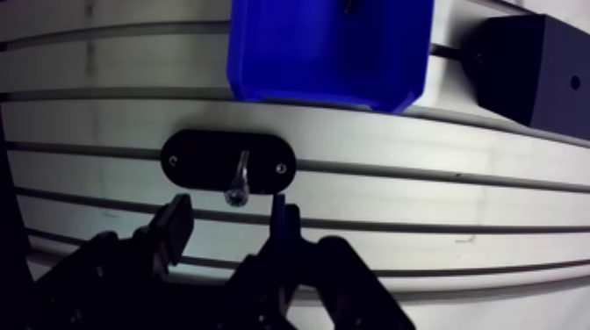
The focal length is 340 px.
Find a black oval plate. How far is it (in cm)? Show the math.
Location: (199, 156)
Endpoints: (160, 157), (295, 166)
Size in the image = sqrt((295 - 160)**2 + (166 - 157)**2) = 135 px
True size ~ 10.3 cm
Depth = focal length * true size / size in the image = 340 * 10.3 / 135 = 25.9 cm
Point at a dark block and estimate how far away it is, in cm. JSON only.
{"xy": [525, 60], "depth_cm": 17.0}
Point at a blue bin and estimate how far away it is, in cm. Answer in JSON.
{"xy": [324, 51], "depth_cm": 22.4}
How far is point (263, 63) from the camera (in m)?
0.222
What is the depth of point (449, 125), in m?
0.245
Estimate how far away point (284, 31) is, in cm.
22.0
